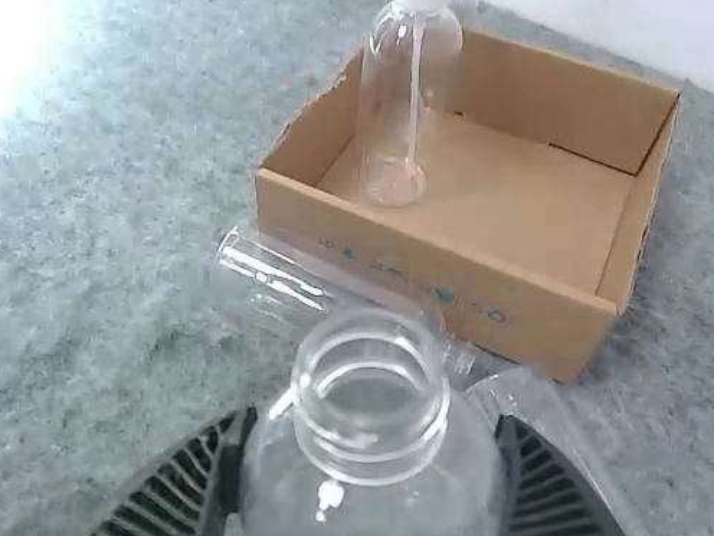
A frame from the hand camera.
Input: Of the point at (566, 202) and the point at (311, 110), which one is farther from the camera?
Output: Looks like the point at (566, 202).
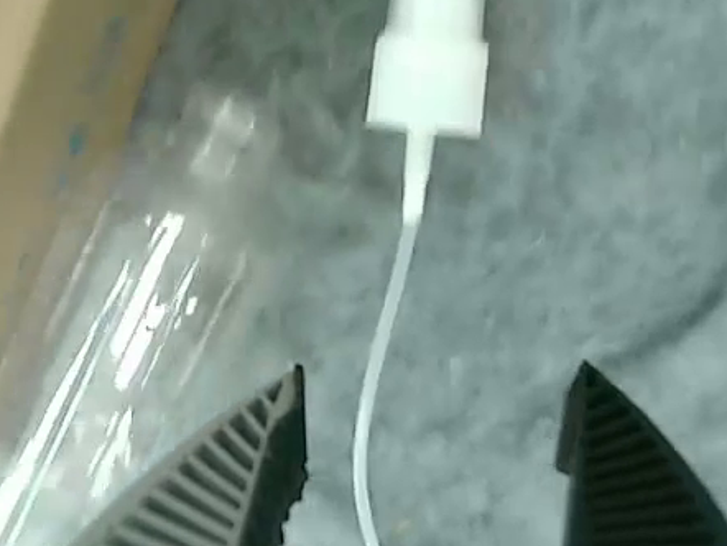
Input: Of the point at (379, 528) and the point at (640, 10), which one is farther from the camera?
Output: Looks like the point at (379, 528).
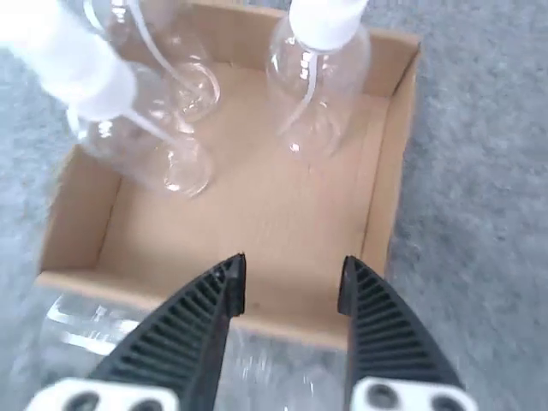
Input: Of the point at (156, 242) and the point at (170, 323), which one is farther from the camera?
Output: Looks like the point at (156, 242).
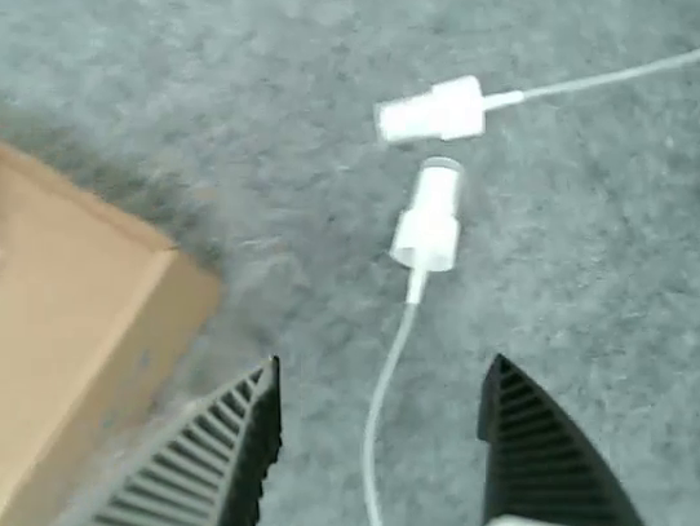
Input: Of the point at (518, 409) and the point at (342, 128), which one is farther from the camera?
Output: Looks like the point at (342, 128).
